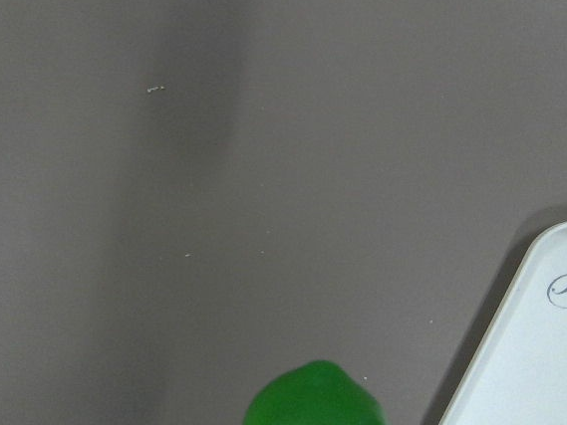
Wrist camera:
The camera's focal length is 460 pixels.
Question: how far away is the spot at x=273, y=244 from the camera in this shot
Answer: 32.8 centimeters.

Question: Camera distance of the spot at x=545, y=297?
Answer: 32.6 centimeters.

Question: Camera distance of the spot at x=433, y=300?
Answer: 33.0 centimeters.

Question: Find the distance between the spot at x=281, y=50 and the camera.
Answer: 30.7 centimeters.

Question: How much is the distance from the spot at x=99, y=14 to the spot at x=287, y=296?
Answer: 23.2 centimeters.

Question: So how far away from us is the spot at x=356, y=252 in this picture?
Answer: 32.7 centimeters.

